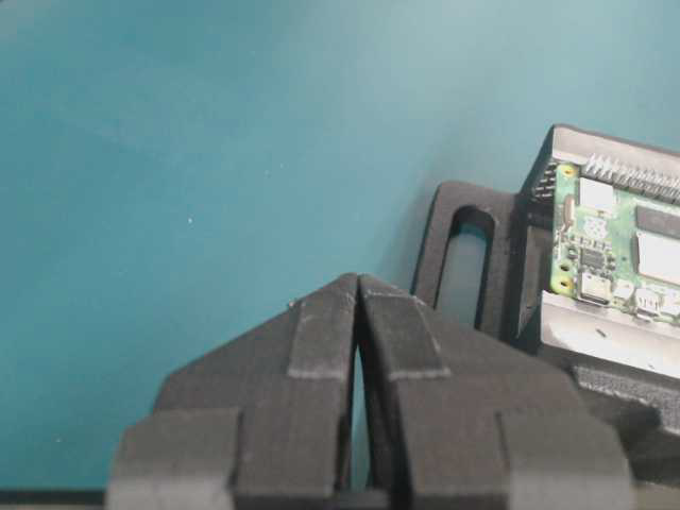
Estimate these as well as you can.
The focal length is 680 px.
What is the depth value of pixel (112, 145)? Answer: 0.253 m
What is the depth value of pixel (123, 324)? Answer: 0.117 m
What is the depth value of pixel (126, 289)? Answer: 0.218 m
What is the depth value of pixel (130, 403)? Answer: 0.134 m
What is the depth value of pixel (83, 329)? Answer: 0.112 m
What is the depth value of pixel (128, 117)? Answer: 0.262 m
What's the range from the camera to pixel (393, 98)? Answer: 0.286 m
